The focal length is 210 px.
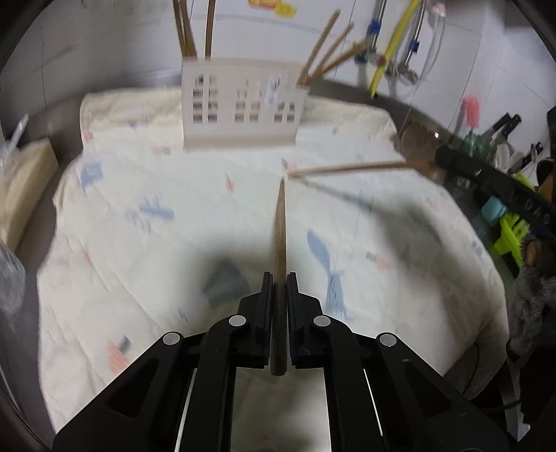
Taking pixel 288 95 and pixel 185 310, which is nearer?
pixel 185 310

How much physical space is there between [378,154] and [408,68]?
0.291 metres

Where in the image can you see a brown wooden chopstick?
[279, 236]

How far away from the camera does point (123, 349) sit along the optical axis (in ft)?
0.362

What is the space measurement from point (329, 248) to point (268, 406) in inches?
6.32

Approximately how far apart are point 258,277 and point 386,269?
0.139 m

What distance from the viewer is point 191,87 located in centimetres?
22.8

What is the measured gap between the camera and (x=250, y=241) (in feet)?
0.679

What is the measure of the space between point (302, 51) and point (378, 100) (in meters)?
0.256

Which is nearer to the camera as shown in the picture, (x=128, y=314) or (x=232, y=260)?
(x=128, y=314)

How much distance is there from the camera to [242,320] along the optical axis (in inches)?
3.07

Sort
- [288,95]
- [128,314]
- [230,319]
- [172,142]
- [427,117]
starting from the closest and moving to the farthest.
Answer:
[230,319], [128,314], [288,95], [172,142], [427,117]

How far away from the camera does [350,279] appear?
195 mm

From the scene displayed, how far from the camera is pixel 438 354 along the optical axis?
14.4 centimetres

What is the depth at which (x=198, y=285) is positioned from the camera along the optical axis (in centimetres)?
16.5

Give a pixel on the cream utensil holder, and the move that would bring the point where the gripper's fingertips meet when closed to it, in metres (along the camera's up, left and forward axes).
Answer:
(239, 104), offset (0.205, 0.057, 0.137)

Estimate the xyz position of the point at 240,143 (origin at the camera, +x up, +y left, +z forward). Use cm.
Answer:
(12.7, 6.2, 31.7)

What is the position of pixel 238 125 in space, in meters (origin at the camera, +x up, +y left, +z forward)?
(0.149, 0.062, 0.293)

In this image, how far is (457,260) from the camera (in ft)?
0.789
